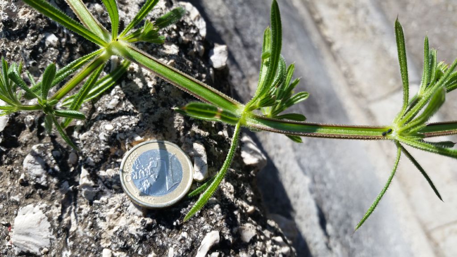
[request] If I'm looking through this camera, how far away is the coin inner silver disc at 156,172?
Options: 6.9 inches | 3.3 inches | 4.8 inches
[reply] 6.9 inches
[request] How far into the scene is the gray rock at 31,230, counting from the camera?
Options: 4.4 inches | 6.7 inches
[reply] 6.7 inches
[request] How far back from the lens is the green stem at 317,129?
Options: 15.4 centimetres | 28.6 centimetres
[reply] 15.4 centimetres
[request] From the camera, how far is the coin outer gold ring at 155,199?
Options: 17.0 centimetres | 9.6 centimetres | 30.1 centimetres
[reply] 17.0 centimetres
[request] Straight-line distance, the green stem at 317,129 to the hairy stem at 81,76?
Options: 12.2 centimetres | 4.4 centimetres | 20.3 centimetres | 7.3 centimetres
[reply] 7.3 centimetres
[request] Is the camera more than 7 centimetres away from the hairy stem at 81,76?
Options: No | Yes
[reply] Yes
